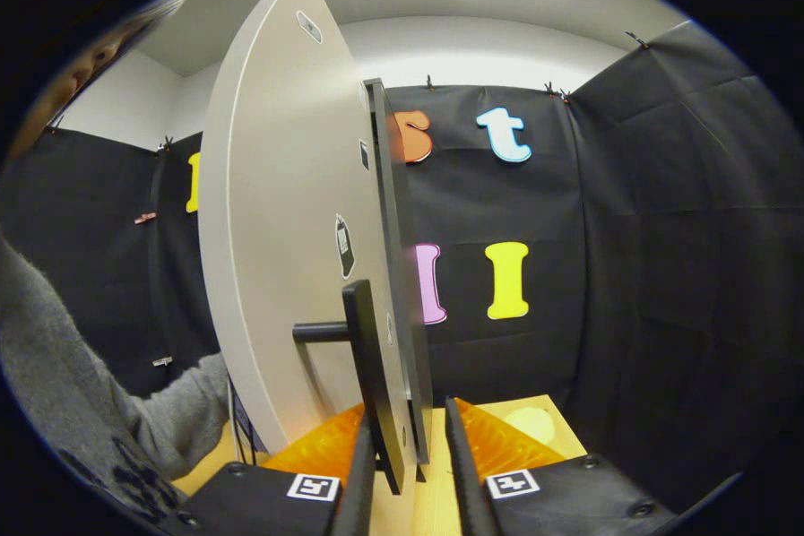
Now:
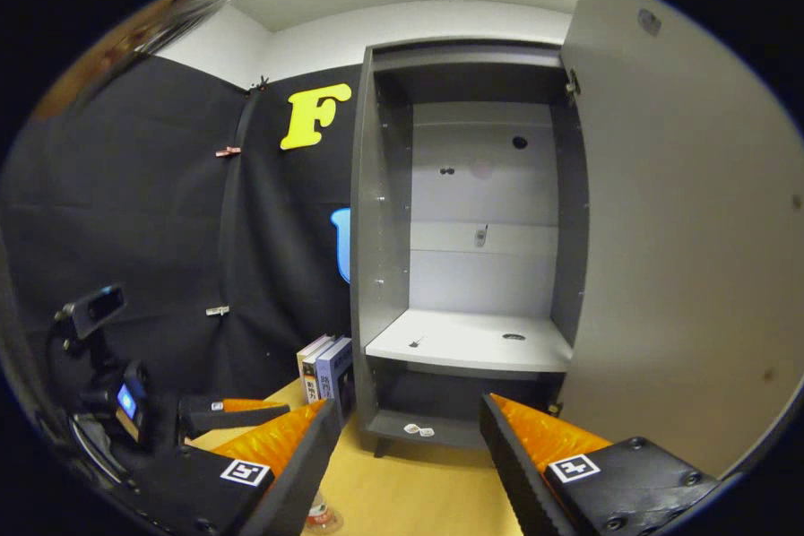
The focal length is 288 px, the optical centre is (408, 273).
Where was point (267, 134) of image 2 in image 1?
[175, 198]
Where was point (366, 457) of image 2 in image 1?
hidden
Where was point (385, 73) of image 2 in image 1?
hidden
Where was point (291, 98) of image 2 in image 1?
[190, 159]
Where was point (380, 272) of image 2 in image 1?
hidden
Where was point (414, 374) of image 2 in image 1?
hidden
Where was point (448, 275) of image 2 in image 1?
hidden
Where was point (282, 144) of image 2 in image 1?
[187, 207]
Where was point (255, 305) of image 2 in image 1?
[191, 353]
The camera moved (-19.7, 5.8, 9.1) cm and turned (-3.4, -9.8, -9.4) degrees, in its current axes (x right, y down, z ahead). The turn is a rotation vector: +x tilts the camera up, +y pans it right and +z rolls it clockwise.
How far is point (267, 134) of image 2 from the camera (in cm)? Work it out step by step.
Same point in image 1: (175, 198)
Lens distortion: too large to triangulate
Depth ≈ 91.5 cm
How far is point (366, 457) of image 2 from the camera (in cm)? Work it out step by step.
Same point in image 1: hidden, so can't triangulate
Depth ≈ 53.2 cm
